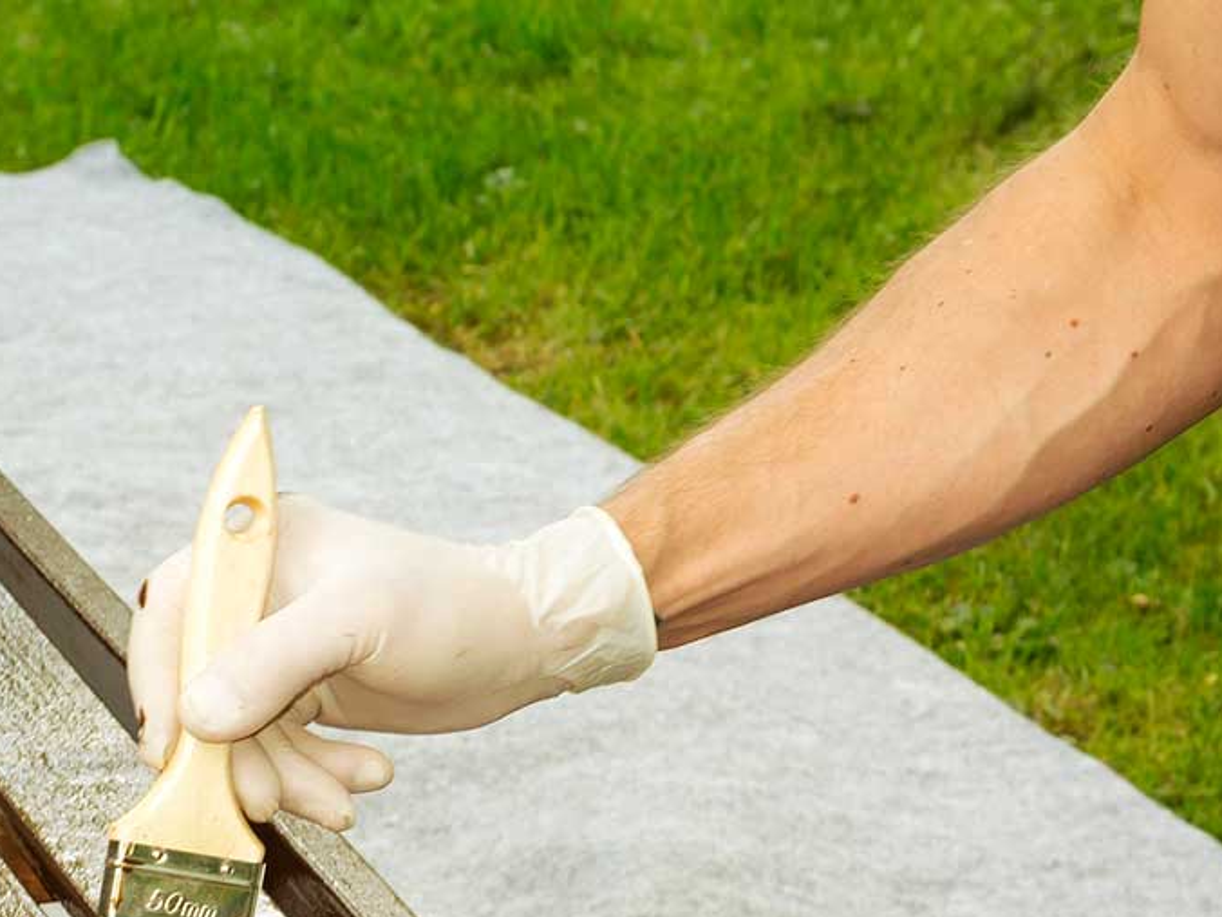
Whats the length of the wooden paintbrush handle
0.15 m.
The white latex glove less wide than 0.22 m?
Yes.
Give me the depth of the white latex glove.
1.50 m.
